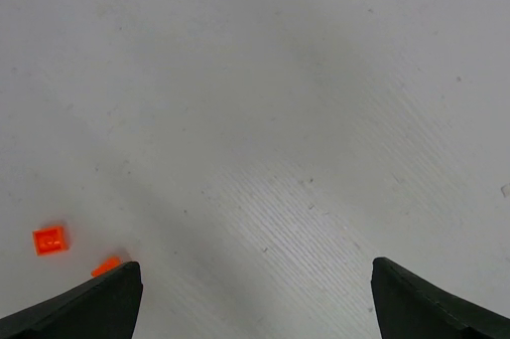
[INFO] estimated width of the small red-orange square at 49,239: 0.7 in
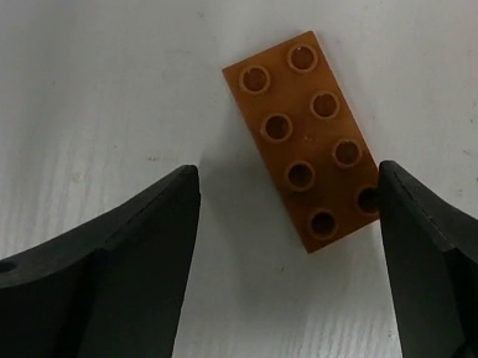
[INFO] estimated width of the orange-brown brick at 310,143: 1.2 in
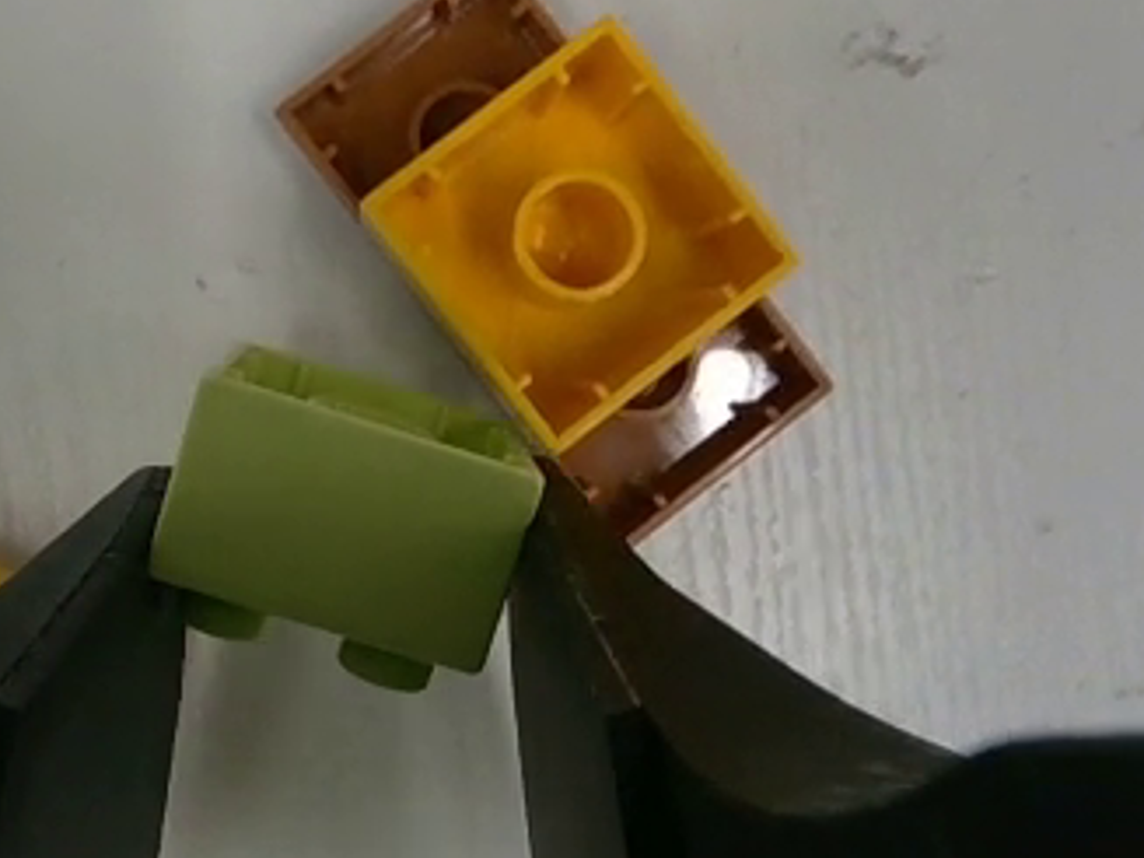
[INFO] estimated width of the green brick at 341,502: 1.2 in
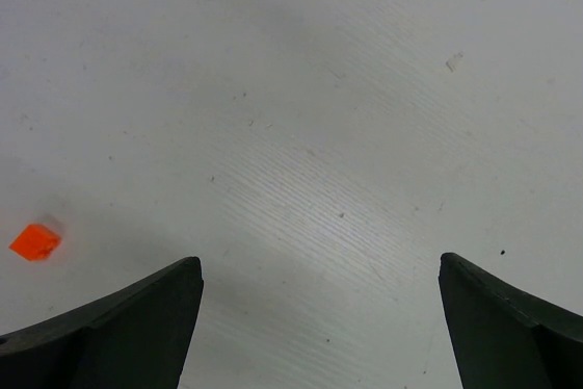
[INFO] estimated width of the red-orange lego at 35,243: 0.7 in
